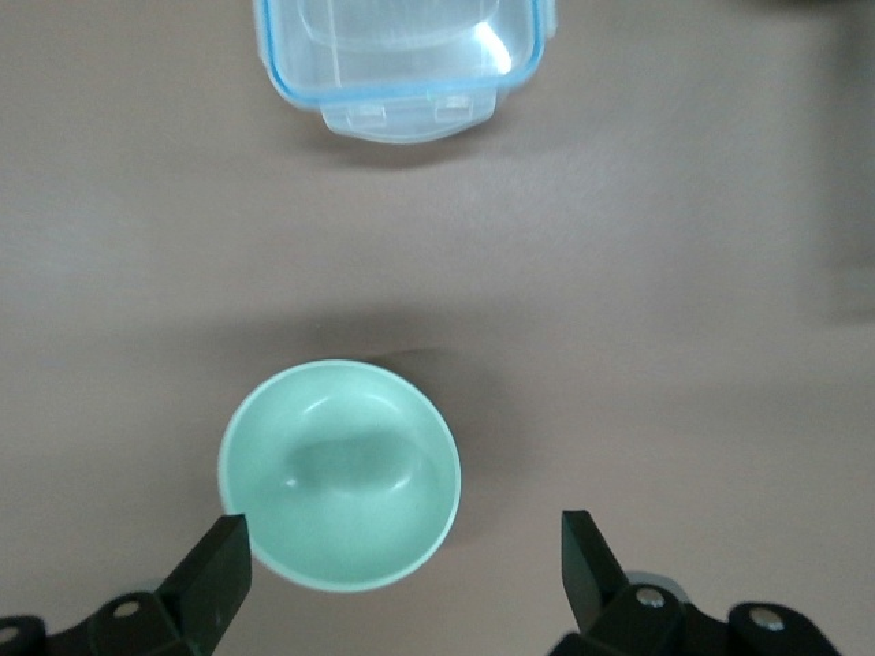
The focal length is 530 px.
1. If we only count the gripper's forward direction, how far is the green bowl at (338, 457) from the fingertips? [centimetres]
Roughly 16.7cm.
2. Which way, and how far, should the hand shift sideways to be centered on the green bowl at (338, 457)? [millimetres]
Close to 52mm left.
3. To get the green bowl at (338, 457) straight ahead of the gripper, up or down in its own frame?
Go down.
